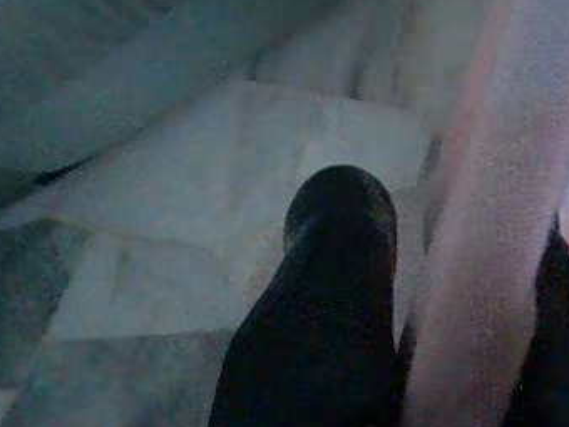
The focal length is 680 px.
what depth is the point at (111, 315) at
(in cm) Round it. 91 cm
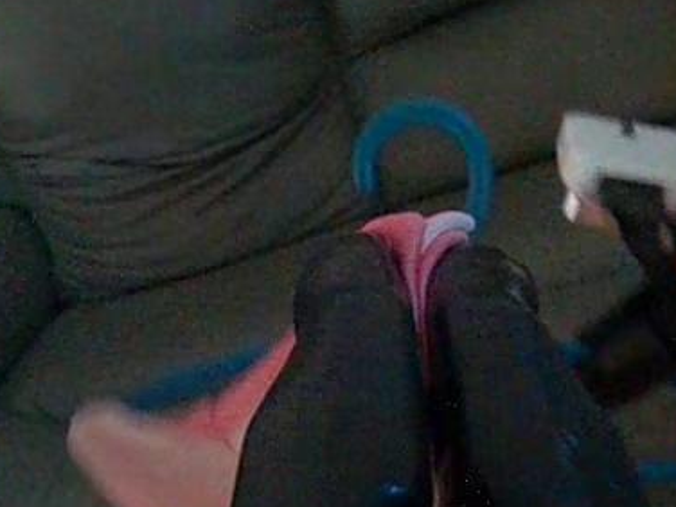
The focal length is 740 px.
what depth is the point at (36, 146) at
(in cm) Round it. 101 cm
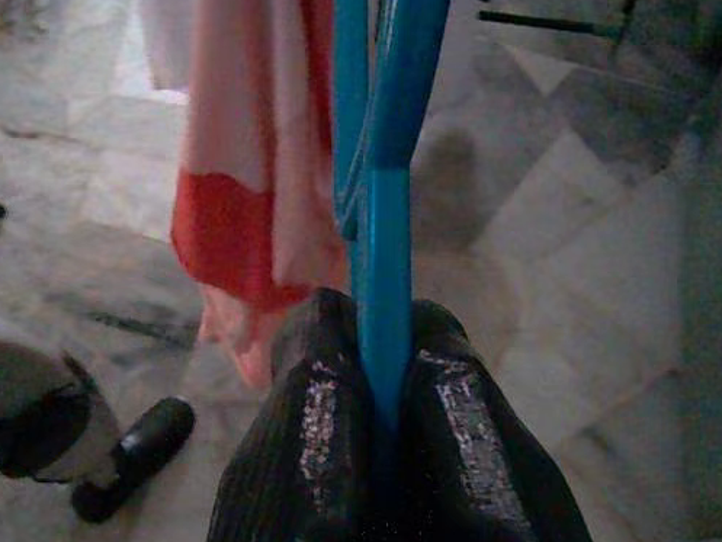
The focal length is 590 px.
what depth is the point at (591, 108) at
(in cm) Round it. 101 cm
